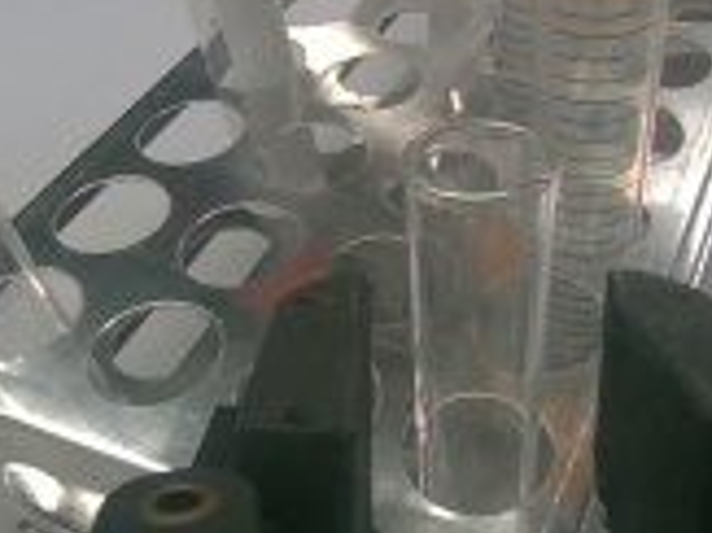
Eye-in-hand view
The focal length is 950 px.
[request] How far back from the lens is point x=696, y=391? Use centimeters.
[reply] Close to 7.8 cm.
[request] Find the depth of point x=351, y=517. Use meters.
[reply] Close to 0.076 m.
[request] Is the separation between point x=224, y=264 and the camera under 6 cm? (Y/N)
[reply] N
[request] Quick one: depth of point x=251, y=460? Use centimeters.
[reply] The camera is 7.7 cm from point x=251, y=460.
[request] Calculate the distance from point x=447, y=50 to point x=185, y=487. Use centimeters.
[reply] ~12.5 cm
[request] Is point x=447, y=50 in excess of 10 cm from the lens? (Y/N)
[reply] Y
